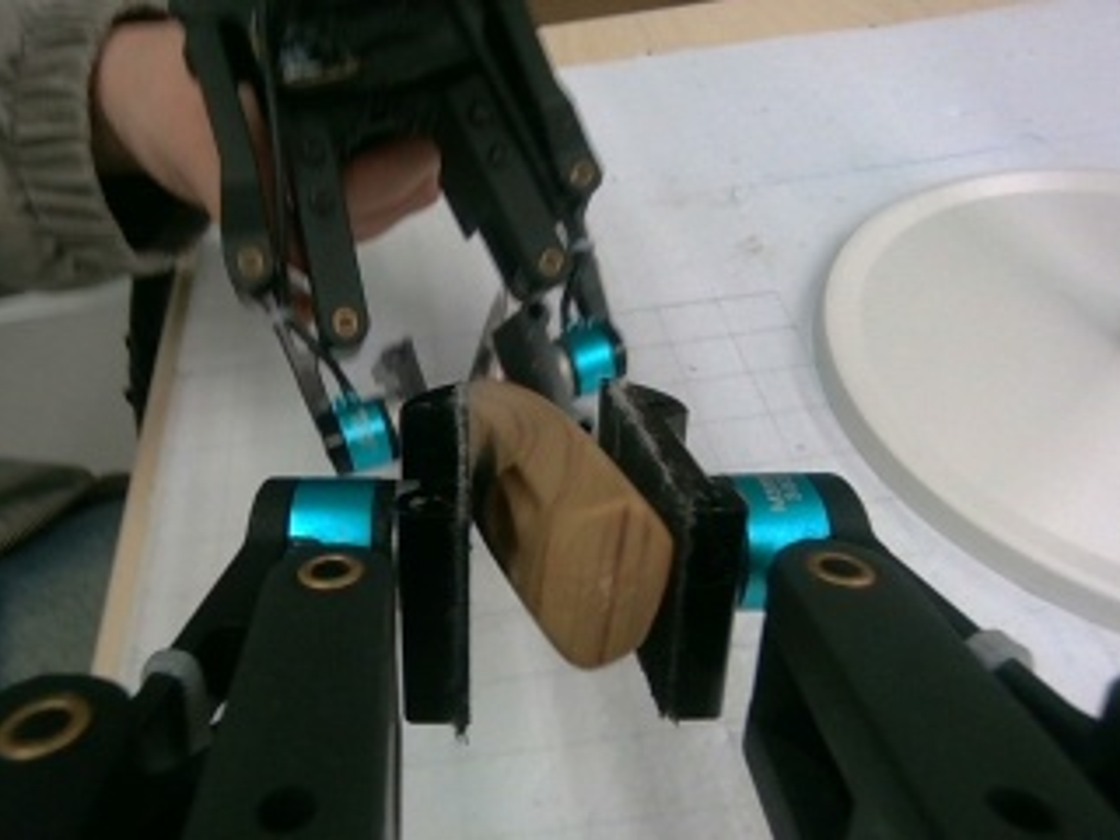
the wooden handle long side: 3 cm
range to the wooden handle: 8 cm
